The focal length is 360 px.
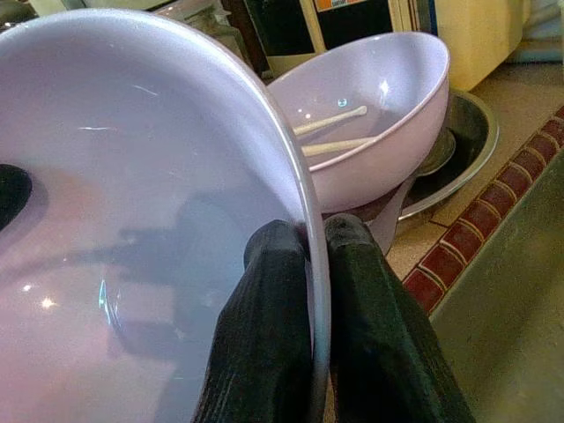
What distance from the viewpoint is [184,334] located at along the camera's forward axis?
124 millimetres

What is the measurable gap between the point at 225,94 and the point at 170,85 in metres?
0.021

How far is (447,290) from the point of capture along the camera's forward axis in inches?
6.97

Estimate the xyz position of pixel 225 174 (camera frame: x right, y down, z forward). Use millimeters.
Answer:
(-18, -11, 111)

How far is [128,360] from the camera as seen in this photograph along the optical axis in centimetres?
12.8

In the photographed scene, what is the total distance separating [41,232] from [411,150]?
0.166 meters

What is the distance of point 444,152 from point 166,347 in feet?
0.636

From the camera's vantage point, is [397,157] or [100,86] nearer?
[100,86]

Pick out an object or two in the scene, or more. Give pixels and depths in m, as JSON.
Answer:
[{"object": "steel dish", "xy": [458, 146], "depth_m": 0.226}]

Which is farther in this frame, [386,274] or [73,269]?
[73,269]

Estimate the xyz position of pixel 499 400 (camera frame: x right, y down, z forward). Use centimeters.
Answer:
(13.5, 12.0, 21.9)

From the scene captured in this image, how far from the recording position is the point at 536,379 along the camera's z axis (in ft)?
0.755

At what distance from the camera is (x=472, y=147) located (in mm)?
207

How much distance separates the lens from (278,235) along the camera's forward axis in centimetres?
7.8

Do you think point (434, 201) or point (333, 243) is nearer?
point (333, 243)

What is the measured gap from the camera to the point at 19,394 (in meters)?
0.122

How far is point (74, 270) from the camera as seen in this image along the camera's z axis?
133 millimetres

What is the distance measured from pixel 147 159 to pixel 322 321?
0.282ft
